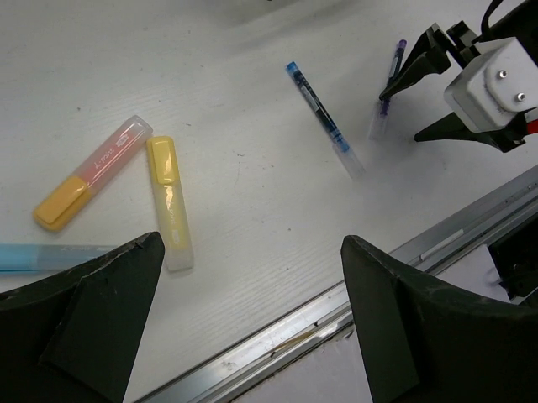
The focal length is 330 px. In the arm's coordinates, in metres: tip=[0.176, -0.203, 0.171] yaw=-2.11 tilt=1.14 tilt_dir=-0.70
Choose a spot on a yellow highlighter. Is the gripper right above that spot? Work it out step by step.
Yellow highlighter: pixel (168, 201)
Going straight down, the gripper lands at: (200, 260)
Offset right in the image ≈ -0.031 m
Offset up in the image ≈ 0.049 m
Image right, in the arm's axes = (cos(yaw), sin(yaw)) = (cos(-2.11), sin(-2.11)) = (-0.513, -0.858)
Image up, in the arm's axes = (-sin(yaw), cos(yaw)) = (0.858, -0.513)
Move = offset right * image right + offset up * image up = -0.031 * (-0.513, -0.858) + 0.049 * (0.858, -0.513) = (0.058, 0.001) m
New position = tip + move = (0.176, -0.203) + (0.058, 0.001) = (0.234, -0.202) m
Length of the move = sqrt(0.058^2 + 0.001^2) = 0.058 m
Lined up (within 0.02 m)? 0.058 >= 0.02, so no
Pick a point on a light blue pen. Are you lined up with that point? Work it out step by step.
Light blue pen: pixel (50, 256)
Going straight down, the gripper lands at: (200, 260)
Offset right in the image ≈ -0.115 m
Offset up in the image ≈ 0.000 m
Image right, in the arm's axes = (cos(yaw), sin(yaw)) = (cos(-2.11), sin(-2.11)) = (-0.513, -0.858)
Image up, in the arm's axes = (-sin(yaw), cos(yaw)) = (0.858, -0.513)
Move = offset right * image right + offset up * image up = -0.115 * (-0.513, -0.858) + 0.000 * (0.858, -0.513) = (0.059, 0.099) m
New position = tip + move = (0.176, -0.203) + (0.059, 0.099) = (0.235, -0.104) m
Length of the move = sqrt(0.059^2 + 0.099^2) = 0.115 m
Lined up (within 0.02 m)? 0.115 >= 0.02, so no
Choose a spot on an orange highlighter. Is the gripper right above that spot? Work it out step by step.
Orange highlighter: pixel (92, 172)
Going straight down, the gripper lands at: (200, 260)
Offset right in the image ≈ -0.094 m
Offset up in the image ≈ 0.069 m
Image right, in the arm's axes = (cos(yaw), sin(yaw)) = (cos(-2.11), sin(-2.11)) = (-0.513, -0.858)
Image up, in the arm's axes = (-sin(yaw), cos(yaw)) = (0.858, -0.513)
Move = offset right * image right + offset up * image up = -0.094 * (-0.513, -0.858) + 0.069 * (0.858, -0.513) = (0.107, 0.045) m
New position = tip + move = (0.176, -0.203) + (0.107, 0.045) = (0.283, -0.158) m
Length of the move = sqrt(0.107^2 + 0.045^2) = 0.116 m
Lined up (within 0.02 m)? 0.116 >= 0.02, so no
